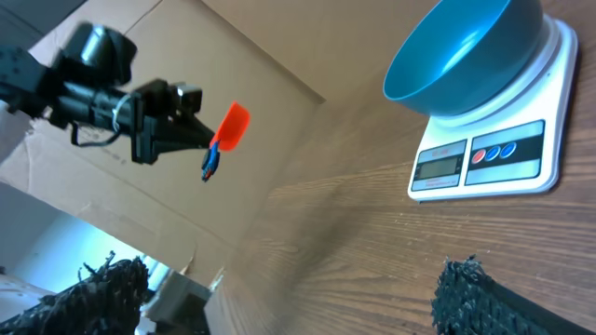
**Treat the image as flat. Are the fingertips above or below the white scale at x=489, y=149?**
below

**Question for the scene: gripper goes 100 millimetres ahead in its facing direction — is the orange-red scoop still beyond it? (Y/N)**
Y

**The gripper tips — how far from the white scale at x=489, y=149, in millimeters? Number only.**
272

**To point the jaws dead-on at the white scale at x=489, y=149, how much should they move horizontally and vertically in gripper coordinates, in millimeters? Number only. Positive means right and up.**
(184, -33)

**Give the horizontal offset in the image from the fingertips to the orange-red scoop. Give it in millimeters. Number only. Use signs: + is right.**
-76

